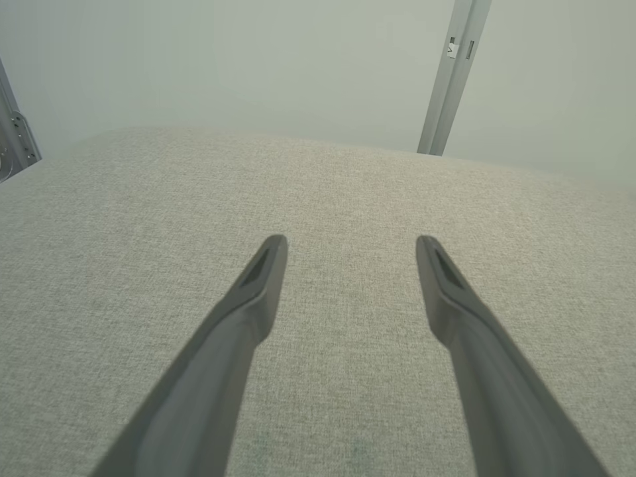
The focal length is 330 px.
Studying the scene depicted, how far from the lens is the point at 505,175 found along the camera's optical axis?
393 millimetres

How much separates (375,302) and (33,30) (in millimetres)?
839

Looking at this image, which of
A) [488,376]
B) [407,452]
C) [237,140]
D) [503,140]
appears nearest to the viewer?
[488,376]

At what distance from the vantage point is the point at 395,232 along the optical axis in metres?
0.28

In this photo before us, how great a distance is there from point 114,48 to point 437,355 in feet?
2.57

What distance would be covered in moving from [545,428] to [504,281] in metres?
0.21

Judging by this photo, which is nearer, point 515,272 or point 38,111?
point 515,272

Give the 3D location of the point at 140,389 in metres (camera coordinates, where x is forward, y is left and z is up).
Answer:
(0.174, 0.091, -0.078)

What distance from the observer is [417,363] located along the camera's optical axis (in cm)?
18.9

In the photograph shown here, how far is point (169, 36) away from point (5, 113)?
1.475ft

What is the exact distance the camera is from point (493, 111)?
669mm

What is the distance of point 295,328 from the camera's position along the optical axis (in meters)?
0.20

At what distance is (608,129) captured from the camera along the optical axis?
26.57 inches

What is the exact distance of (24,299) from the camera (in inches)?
8.27

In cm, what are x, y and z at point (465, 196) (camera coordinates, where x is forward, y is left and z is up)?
(33.9, -16.0, 4.5)

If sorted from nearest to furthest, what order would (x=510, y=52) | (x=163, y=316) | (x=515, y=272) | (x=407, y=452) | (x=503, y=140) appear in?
1. (x=407, y=452)
2. (x=163, y=316)
3. (x=515, y=272)
4. (x=510, y=52)
5. (x=503, y=140)

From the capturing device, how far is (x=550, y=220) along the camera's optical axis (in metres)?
0.31

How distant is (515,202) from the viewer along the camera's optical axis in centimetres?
33.9

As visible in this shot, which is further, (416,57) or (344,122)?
(344,122)

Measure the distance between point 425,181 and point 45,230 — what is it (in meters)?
0.35

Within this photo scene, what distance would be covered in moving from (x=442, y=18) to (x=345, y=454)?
2.301ft

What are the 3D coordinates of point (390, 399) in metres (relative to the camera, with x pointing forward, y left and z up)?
(0.175, -0.040, -0.087)
